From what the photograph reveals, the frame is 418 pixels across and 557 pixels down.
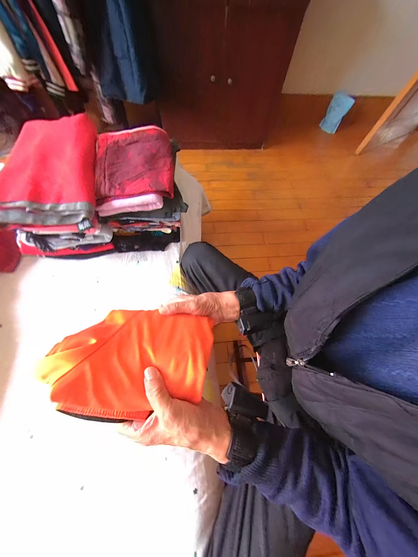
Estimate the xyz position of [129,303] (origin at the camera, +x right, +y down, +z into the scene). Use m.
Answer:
(-0.235, 0.075, 0.547)

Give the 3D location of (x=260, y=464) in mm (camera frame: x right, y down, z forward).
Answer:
(65, 237, 236)

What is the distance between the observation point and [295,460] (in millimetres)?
250

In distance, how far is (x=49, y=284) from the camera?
553 mm

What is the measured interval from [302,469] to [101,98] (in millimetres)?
1776

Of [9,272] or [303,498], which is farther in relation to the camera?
[9,272]

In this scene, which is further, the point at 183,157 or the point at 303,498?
the point at 183,157

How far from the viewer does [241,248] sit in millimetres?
1117

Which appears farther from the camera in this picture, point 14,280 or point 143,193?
point 14,280

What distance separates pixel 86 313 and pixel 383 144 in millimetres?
2287

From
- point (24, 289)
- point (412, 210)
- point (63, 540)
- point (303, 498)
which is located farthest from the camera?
point (24, 289)

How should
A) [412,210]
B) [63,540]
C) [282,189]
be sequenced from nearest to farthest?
[412,210] → [63,540] → [282,189]

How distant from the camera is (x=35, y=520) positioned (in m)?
0.383

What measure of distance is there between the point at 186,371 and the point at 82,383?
0.123 meters

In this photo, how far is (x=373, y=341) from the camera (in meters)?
0.206

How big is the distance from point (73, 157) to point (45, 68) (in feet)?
3.621

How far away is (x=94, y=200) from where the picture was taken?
0.451m

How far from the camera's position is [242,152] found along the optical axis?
1.497m

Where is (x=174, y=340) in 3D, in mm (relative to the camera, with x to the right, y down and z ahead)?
(-54, 96, 285)

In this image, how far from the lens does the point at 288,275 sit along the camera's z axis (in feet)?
1.216

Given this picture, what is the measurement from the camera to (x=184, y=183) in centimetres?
85.1

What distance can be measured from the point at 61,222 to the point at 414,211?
0.590 m

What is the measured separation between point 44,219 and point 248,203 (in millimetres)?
1146
